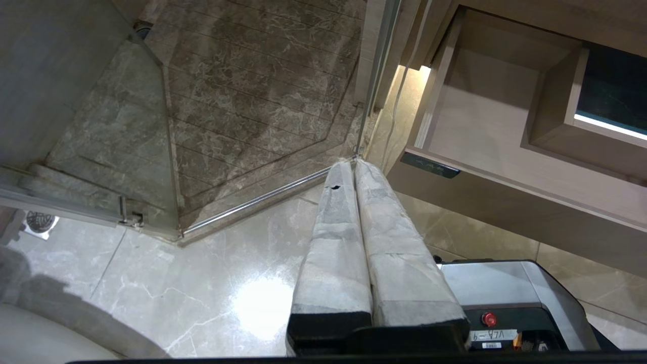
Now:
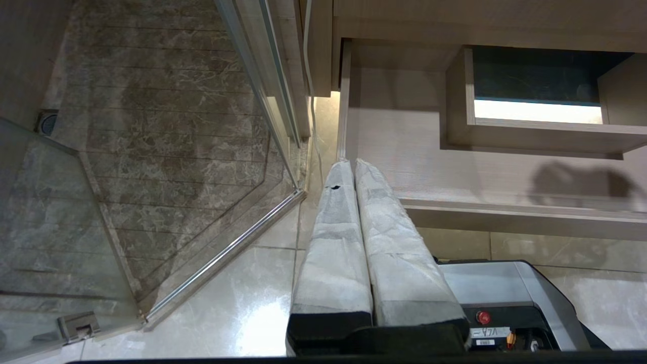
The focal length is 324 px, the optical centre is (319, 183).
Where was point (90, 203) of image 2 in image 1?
[160, 115]
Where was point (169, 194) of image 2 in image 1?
[232, 126]
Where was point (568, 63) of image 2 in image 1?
out of view
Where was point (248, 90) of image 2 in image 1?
[333, 49]
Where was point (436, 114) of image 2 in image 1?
[526, 112]
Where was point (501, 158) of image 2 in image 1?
[581, 175]
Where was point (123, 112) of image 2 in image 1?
[211, 40]
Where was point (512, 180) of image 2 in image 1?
[588, 200]
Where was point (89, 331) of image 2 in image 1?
[140, 220]
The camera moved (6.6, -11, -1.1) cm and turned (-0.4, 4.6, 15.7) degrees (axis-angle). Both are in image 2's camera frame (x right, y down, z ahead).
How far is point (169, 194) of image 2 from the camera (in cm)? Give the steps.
Match in image 1: (232, 126)
Lens distortion: small
Without the rotation = (232, 126) rotated by (0.4, -4.6, -15.7) degrees = (191, 152)
Disparity in y = 152 - 194 = -42 px
Pixels from centre = 152 - 183 = -31 px
Depth = (focal length × move down - pixels from centre × move ahead) / disparity = (324 × (-11) - (-31) × (-1.1)) / (-42) = (-3564 - 34.1) / (-42) = -3598.1 / (-42) = 85.7 cm
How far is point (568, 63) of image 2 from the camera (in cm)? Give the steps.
Match in image 1: out of view, so can't triangulate
Depth ≈ 82.3 cm
